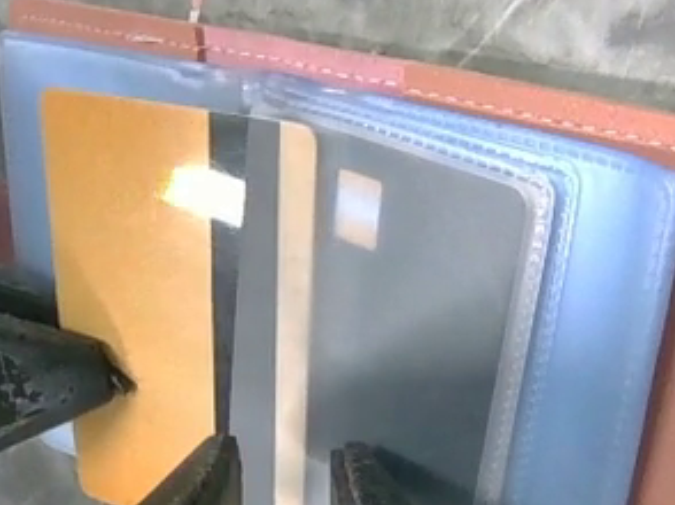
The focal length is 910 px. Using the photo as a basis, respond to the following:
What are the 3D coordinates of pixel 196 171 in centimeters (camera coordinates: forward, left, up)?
(15.2, 2.4, 1.3)

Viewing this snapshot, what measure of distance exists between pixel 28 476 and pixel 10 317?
0.106 metres

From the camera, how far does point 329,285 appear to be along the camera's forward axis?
0.142 m

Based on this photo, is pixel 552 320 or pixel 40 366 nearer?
pixel 552 320

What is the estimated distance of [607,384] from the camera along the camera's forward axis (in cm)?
11.2

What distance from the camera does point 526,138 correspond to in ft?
0.379

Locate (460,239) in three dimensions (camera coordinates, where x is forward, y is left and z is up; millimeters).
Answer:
(124, -17, 2)

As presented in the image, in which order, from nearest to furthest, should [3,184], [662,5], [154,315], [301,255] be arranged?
[662,5] < [301,255] < [154,315] < [3,184]

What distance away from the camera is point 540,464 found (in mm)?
122

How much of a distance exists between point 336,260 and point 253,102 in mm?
28

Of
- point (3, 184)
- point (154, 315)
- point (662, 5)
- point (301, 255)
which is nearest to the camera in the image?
point (662, 5)

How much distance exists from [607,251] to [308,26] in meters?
0.063

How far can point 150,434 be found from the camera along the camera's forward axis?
0.574 ft

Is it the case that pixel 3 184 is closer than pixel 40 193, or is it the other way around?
pixel 40 193

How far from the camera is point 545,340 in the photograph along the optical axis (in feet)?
0.386

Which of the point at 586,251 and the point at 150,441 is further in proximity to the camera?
the point at 150,441

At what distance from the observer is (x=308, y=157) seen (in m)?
0.139

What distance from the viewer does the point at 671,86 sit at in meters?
0.111

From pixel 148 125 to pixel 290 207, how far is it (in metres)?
0.031

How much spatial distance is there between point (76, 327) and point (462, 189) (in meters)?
0.089

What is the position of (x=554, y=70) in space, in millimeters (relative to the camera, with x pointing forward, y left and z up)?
(120, -28, 23)

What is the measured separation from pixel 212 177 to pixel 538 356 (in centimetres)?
6.3

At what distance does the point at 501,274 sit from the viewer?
0.395ft
